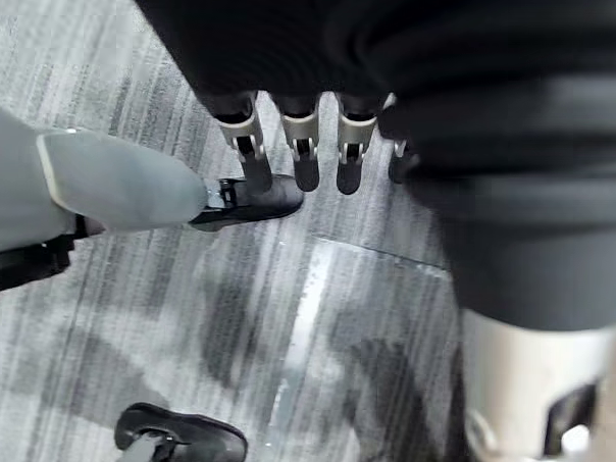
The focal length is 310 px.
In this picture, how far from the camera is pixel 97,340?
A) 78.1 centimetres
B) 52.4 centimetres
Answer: B
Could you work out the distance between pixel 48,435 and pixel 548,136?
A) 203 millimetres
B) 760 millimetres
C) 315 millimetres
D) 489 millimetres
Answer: B
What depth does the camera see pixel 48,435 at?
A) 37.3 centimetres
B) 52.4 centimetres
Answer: B
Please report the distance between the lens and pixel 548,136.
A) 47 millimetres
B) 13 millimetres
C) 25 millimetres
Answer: A
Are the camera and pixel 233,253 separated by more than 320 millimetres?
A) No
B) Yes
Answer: B
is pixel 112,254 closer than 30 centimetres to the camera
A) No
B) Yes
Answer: A
